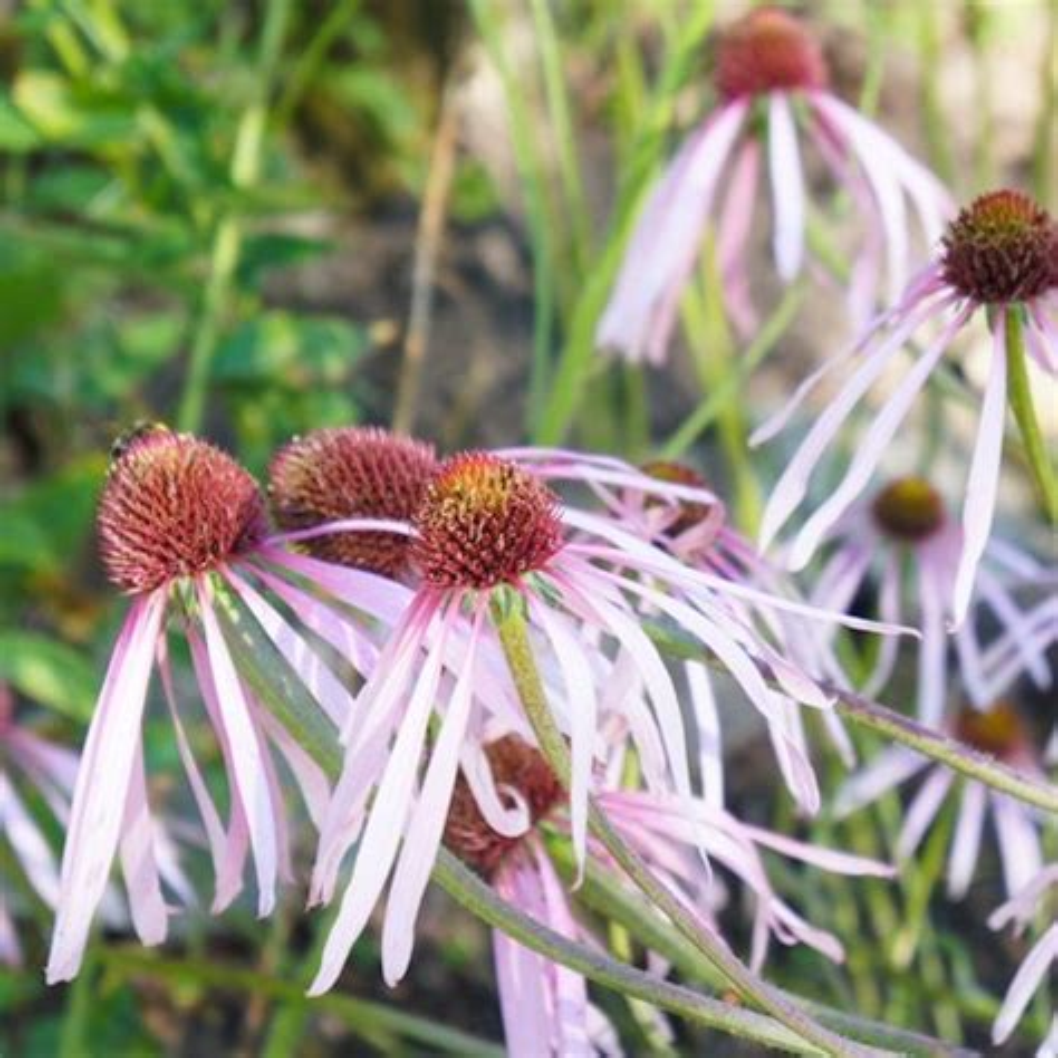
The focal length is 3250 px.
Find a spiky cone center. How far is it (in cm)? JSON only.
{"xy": [175, 510], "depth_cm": 52.8}
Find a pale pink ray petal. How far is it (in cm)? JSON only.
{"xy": [106, 784], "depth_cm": 49.7}
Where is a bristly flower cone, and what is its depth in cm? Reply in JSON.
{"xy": [351, 492], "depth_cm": 56.8}
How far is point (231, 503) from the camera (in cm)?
53.7
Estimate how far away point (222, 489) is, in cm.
53.6
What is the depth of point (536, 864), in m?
0.579
